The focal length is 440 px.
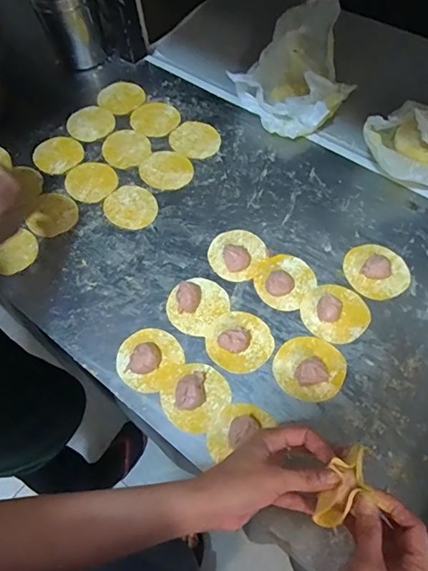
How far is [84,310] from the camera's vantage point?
0.590 metres

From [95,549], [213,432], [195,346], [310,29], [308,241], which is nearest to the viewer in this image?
[95,549]

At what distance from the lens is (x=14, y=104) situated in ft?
2.548

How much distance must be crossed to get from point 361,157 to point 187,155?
27.0 centimetres

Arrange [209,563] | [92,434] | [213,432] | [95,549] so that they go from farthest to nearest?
[92,434]
[209,563]
[213,432]
[95,549]

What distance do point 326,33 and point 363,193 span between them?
0.933ft

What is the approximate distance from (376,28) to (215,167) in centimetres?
38.7

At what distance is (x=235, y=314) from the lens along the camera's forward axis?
0.570 m

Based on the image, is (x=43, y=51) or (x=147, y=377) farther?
(x=43, y=51)

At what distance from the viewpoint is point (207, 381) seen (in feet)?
1.739

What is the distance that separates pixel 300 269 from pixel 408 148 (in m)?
0.236

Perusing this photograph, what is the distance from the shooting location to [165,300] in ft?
1.923

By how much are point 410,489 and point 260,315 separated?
249 mm

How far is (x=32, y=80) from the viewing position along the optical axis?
0.771 meters

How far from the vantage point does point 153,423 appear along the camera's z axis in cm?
51.7

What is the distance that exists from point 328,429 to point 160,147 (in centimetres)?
49.3

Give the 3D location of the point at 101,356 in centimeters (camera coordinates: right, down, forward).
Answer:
(-14.1, 8.9, 55.5)

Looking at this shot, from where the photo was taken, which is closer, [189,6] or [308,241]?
[308,241]

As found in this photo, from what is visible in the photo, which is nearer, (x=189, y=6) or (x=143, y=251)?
(x=143, y=251)

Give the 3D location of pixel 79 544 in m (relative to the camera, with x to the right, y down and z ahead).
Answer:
(-0.098, 0.190, 0.326)

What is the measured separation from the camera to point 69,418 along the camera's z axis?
764mm

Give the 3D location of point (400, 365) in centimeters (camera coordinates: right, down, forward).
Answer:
(22.0, 9.4, 52.3)

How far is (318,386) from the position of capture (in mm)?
518
